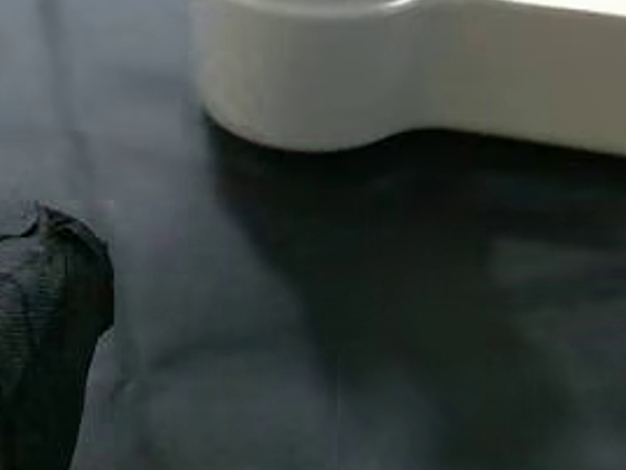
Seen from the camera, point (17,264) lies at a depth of 8.5 cm.
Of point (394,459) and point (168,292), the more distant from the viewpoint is point (168,292).
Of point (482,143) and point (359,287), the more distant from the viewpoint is point (482,143).
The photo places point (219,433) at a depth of 15.0 cm.
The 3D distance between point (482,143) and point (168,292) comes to 8.4 cm.
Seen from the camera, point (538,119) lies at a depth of 20.5 cm.
